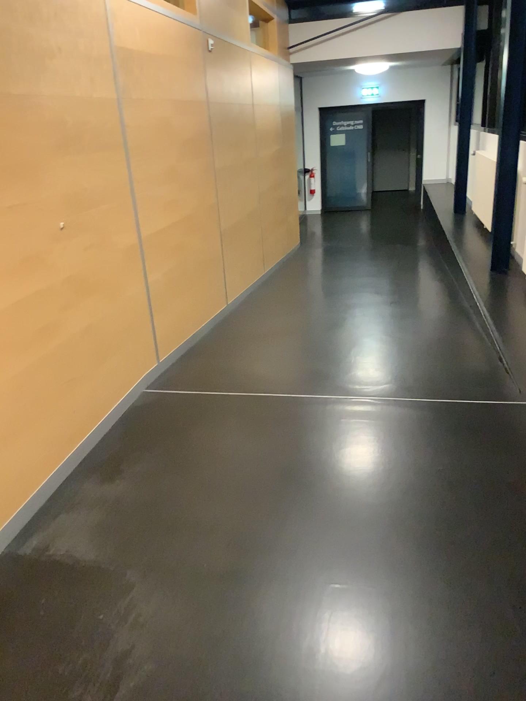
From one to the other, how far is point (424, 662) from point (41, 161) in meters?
2.22

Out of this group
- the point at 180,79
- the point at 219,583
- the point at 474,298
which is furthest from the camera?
the point at 474,298

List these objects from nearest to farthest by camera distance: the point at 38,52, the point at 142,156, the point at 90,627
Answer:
the point at 90,627 < the point at 38,52 < the point at 142,156

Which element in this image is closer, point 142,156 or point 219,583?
point 219,583

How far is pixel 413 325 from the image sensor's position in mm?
4176

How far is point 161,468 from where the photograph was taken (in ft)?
8.41

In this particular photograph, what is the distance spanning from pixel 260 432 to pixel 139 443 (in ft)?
1.90

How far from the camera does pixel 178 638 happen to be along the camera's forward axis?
1.70 m

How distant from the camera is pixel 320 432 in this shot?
2766 millimetres

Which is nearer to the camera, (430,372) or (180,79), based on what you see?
(430,372)

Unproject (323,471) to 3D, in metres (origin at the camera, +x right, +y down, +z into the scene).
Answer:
(0.26, 0.54, 2.46)

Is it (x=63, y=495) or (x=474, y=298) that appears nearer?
(x=63, y=495)

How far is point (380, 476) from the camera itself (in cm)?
239

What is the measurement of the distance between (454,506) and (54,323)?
1767 millimetres

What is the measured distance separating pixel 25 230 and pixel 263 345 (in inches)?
80.8

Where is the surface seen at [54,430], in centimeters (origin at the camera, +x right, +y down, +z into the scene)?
(-89, 37, 250)

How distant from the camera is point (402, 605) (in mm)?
1760

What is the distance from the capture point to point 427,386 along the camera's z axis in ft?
10.4

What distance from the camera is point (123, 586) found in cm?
191

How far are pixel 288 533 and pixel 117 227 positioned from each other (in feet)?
5.97

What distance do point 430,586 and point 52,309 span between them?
5.85ft

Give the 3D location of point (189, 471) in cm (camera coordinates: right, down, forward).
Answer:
(-32, 56, 253)

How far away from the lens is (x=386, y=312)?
4.55 m
